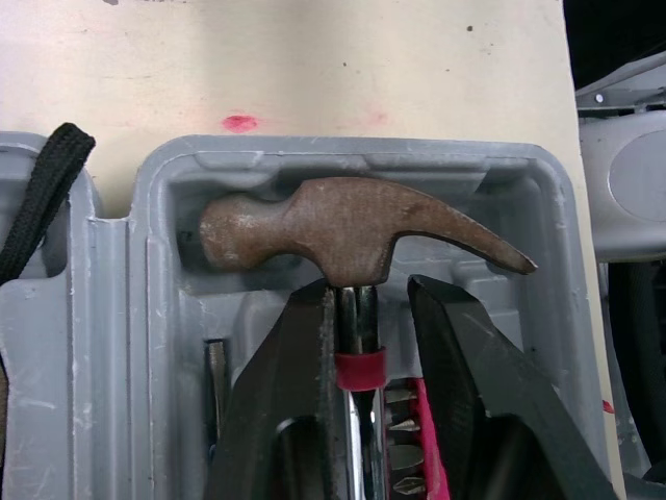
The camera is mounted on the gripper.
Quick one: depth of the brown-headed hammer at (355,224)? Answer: approx. 9.1 cm
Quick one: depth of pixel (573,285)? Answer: approx. 11.2 cm
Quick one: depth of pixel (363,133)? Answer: approx. 12.5 cm
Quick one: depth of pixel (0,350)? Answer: approx. 8.3 cm
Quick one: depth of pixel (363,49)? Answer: approx. 12.9 cm
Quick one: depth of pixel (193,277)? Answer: approx. 9.7 cm
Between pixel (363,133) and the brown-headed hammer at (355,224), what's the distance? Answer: approx. 4.5 cm
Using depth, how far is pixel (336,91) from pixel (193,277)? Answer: approx. 7.1 cm
